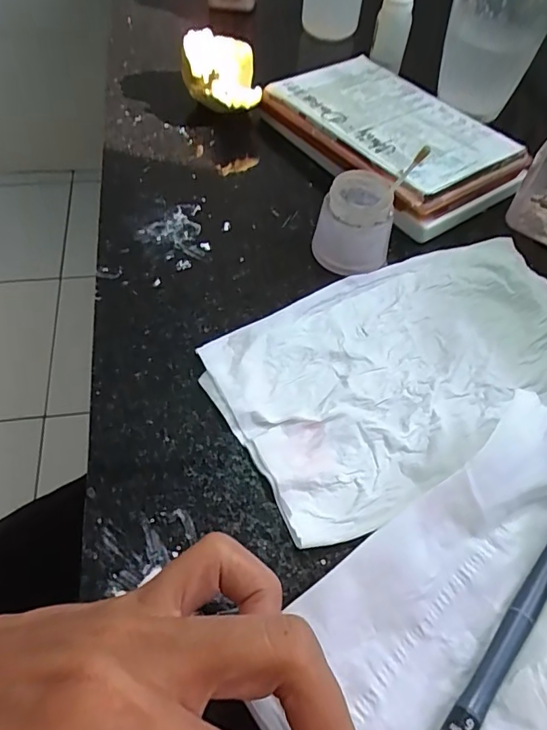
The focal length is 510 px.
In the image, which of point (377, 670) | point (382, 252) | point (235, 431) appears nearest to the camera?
point (377, 670)

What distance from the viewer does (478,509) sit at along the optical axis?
18.0 cm

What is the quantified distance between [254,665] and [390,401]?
128mm

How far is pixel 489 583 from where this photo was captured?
0.588 feet

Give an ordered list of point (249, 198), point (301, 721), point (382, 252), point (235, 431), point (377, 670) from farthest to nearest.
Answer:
point (249, 198)
point (382, 252)
point (235, 431)
point (377, 670)
point (301, 721)

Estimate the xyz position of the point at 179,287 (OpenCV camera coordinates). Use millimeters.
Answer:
(-47, -39, 259)

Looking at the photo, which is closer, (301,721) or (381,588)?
(301,721)

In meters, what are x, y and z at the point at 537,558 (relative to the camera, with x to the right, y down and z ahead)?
(0.095, 0.069, 0.185)

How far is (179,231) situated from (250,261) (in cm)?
4.4

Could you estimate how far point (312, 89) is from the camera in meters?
0.338

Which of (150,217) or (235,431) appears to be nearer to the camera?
(235,431)

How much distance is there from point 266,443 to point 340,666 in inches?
3.26

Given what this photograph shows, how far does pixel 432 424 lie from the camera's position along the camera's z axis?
0.216 metres

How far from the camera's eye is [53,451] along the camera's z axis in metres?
1.152

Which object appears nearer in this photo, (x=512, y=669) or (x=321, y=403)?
(x=512, y=669)

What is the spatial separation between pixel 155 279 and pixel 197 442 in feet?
0.309

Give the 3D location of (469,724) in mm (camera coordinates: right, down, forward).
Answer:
(58, 105, 151)

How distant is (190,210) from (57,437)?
0.970 metres

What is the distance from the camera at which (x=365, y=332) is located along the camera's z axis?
0.248 metres

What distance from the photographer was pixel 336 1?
43.5cm

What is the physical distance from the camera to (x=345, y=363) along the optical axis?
23.5cm

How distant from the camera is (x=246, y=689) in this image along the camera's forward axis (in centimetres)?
12.5

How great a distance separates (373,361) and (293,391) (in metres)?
0.041
